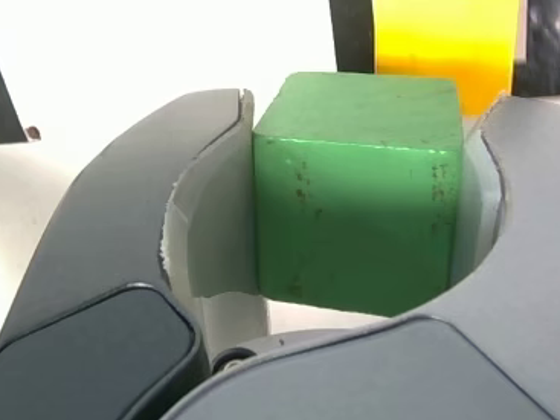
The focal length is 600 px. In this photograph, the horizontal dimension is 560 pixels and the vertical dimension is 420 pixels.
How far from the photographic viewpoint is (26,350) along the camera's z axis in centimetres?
6.9

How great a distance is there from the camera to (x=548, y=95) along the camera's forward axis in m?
0.255

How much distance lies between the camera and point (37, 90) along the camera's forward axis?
29.5 cm

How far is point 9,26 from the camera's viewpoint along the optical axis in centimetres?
27.8

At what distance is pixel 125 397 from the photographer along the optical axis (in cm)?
6.4

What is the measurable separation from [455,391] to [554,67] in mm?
228

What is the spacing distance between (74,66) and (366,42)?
14.2 cm

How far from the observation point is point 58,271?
78 millimetres

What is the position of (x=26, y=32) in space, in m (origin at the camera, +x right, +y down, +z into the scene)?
(-0.124, -0.086, 0.278)

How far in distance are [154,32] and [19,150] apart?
0.361ft

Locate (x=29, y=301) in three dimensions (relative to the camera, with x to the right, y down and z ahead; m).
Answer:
(-0.031, 0.011, 0.075)

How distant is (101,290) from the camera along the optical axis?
0.246 feet

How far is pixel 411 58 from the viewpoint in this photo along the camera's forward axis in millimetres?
176

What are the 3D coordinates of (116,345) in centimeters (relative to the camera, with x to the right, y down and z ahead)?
(-1.9, 1.5, 6.9)

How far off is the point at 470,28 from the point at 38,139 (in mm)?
234

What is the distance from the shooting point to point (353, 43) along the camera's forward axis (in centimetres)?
25.6
